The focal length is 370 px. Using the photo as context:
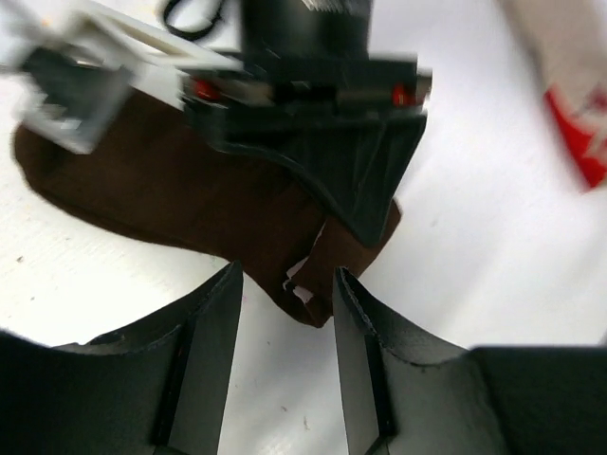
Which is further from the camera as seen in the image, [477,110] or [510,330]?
[477,110]

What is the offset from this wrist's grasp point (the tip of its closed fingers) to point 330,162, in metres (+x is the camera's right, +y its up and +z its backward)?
(0.018, 0.047, -0.014)

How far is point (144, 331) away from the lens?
0.263ft

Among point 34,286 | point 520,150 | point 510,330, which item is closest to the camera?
point 34,286

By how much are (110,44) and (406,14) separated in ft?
0.796

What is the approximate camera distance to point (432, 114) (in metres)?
0.266

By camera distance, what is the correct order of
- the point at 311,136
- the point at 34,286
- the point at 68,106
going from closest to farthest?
the point at 68,106
the point at 311,136
the point at 34,286

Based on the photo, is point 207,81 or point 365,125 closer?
point 207,81

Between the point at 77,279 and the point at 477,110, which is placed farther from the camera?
the point at 477,110

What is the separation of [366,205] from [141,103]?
150 millimetres

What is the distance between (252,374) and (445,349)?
6.10 inches

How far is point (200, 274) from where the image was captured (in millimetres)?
212

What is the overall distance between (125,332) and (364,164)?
0.415 ft

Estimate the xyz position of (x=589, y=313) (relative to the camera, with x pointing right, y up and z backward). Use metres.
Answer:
(0.195, -0.057, -0.249)

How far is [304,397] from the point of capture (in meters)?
0.206

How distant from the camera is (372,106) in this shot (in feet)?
0.496

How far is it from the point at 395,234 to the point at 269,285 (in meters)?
0.087

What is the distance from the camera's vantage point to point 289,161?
0.148 m

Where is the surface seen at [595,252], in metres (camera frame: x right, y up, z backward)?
(0.209, -0.016, -0.261)

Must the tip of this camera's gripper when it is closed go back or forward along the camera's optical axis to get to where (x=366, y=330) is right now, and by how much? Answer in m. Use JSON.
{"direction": "back", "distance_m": 0.065}

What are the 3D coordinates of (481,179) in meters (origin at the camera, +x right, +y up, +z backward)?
(0.126, 0.035, -0.260)

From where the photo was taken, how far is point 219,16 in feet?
0.836

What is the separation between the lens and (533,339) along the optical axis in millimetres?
237

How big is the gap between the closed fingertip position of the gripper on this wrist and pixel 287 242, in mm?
68

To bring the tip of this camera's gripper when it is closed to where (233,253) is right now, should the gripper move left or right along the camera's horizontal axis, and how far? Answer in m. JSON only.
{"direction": "left", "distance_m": 0.033}

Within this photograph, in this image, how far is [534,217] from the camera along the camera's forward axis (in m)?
0.260

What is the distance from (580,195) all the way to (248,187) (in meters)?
0.243
